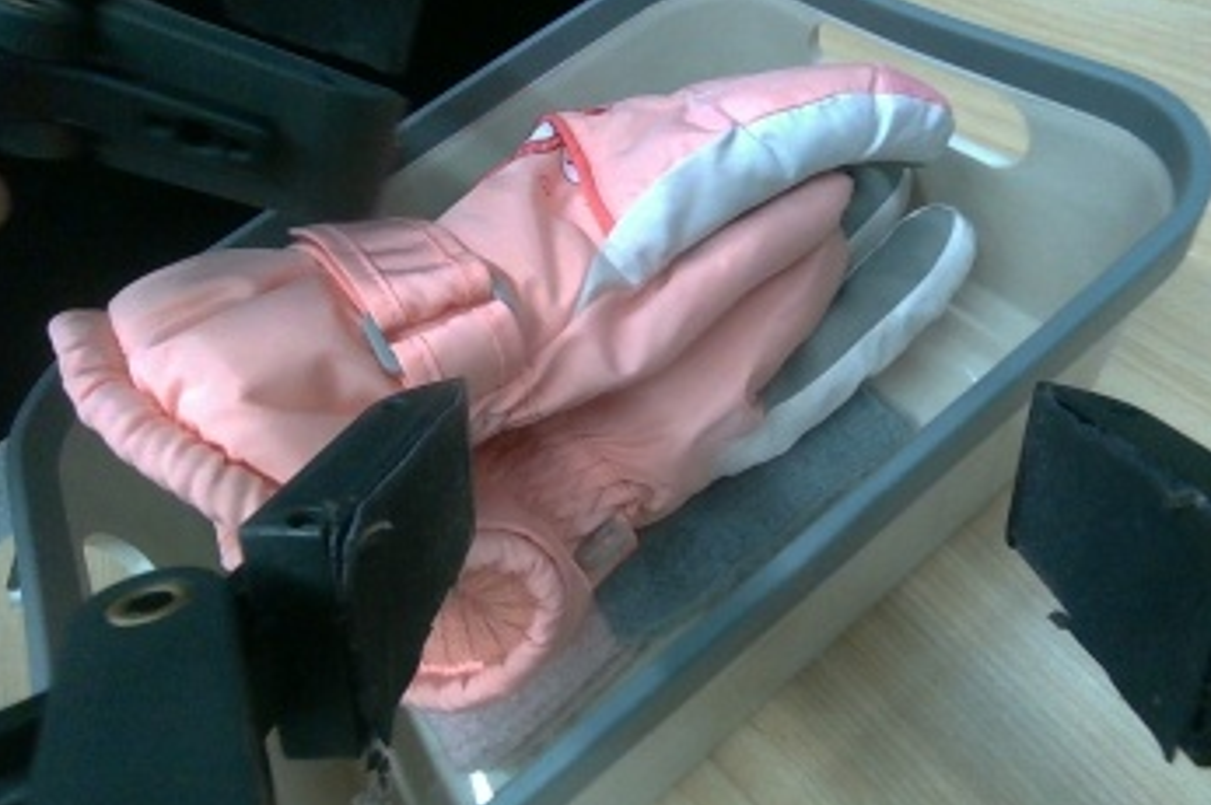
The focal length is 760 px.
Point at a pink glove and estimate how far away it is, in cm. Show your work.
Position in the image: (523, 295)
Edge pixels: (119, 452), (922, 88)
Size in pixels = √((922 − 119)² + (452 − 88)²) = 882 px
True size ≈ 17.5 cm
Distance = focal length × true size / size in pixels = 760 × 17.5 / 882 = 15.1 cm
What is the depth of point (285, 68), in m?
0.110
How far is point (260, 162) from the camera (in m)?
0.116
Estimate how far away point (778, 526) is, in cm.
22.6
